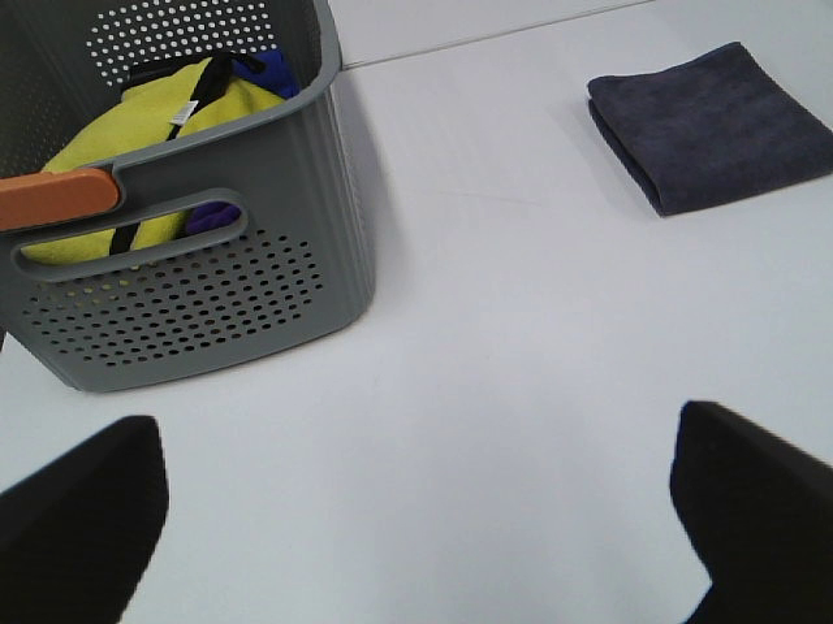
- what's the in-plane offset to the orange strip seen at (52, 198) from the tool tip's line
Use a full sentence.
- To point right at the orange strip seen at (52, 198), I need to shift 0.160 m to the left and 0.005 m up.
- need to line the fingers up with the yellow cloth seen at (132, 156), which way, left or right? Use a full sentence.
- In this image, the yellow cloth seen at (132, 156) sits on the gripper's left.
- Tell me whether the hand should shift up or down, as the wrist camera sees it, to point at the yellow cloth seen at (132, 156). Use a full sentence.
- In the camera picture, the vertical way to aim at the yellow cloth seen at (132, 156) is up.
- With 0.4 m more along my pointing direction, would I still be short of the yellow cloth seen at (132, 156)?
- no
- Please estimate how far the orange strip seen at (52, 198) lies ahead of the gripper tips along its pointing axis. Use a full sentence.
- Along where the gripper points, the separation between its tips and the orange strip seen at (52, 198) is 0.188 m.
